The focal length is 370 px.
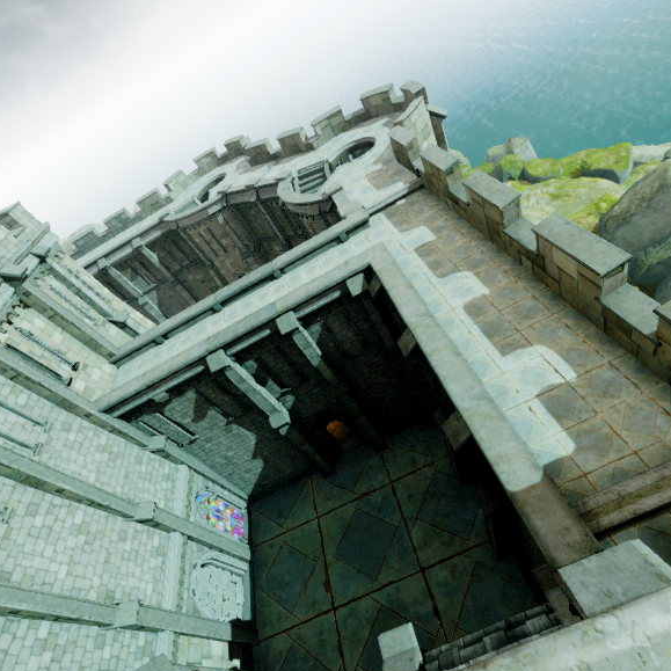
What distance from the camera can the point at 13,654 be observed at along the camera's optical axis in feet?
32.2

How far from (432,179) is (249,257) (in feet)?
66.6

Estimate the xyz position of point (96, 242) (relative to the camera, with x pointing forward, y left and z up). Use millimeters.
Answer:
(35135, 22243, 8686)

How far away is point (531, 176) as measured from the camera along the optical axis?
27.9 m

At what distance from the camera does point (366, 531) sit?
17736 millimetres

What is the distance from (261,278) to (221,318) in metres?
2.53

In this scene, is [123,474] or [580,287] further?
[123,474]

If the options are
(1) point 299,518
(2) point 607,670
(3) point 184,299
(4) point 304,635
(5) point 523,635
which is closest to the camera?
(2) point 607,670

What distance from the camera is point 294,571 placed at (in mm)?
18035

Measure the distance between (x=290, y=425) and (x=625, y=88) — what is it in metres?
69.3

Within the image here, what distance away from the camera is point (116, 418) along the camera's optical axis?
629 inches

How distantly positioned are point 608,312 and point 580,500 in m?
4.04

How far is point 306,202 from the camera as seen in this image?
20.3 m

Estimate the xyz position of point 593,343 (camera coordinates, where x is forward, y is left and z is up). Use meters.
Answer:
(8.44, -5.99, -0.18)

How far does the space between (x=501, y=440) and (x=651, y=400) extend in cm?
305

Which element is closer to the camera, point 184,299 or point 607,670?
point 607,670

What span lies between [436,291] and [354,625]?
14.2 meters

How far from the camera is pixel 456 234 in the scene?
13.3m

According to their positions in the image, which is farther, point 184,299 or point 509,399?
point 184,299

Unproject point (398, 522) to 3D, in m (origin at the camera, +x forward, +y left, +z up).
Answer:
(17.36, -2.94, -8.72)

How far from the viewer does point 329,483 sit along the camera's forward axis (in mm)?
20228

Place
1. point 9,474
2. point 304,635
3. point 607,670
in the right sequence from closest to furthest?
point 607,670 → point 9,474 → point 304,635

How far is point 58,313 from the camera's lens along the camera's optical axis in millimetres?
15947
